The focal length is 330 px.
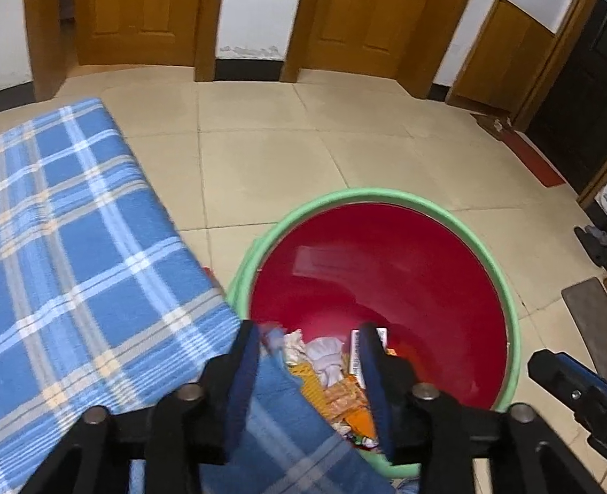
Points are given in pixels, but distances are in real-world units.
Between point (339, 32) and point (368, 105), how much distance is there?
20.37 inches

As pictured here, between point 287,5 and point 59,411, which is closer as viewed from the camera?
point 59,411

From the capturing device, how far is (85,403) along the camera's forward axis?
0.127 m

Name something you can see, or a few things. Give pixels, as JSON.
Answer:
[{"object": "blue plaid cloth", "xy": [22, 266]}, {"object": "grey mat", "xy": [600, 324]}]

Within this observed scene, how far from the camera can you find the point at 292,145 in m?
1.251

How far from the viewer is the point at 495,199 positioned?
137.1 cm

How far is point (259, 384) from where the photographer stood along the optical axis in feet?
0.516

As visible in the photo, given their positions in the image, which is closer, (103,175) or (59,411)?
(59,411)

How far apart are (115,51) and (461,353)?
205.4 cm

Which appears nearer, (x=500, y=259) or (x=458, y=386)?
(x=458, y=386)

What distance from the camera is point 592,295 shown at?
3.684 ft

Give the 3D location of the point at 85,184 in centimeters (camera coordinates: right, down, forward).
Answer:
(-17.2, -4.9, 21.5)

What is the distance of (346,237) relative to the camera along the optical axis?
33.3 cm

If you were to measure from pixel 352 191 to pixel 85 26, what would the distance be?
1993 mm

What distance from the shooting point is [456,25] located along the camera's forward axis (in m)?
1.478

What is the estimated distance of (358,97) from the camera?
1.675 meters

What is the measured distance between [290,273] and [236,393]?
249 millimetres

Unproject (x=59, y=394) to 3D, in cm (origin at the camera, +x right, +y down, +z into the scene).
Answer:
(-13.0, 7.8, 12.5)
